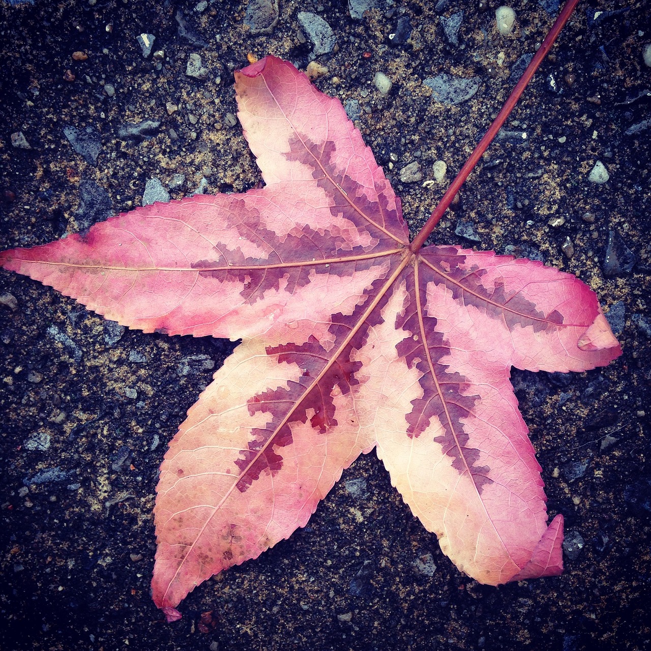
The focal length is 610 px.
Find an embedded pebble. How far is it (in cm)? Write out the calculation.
Position in the image: (451, 88)
Endpoints: (423, 83), (478, 88)
Size in the image = √((478 - 423)² + (88 - 83)²) = 55 px
Physical size ≈ 1.2 cm
Depth = focal length · physical size / size in the image = 610 · 1.2 / 55 = 13.3 cm
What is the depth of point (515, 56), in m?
0.131
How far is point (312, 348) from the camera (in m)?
0.112
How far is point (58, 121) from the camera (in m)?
0.130
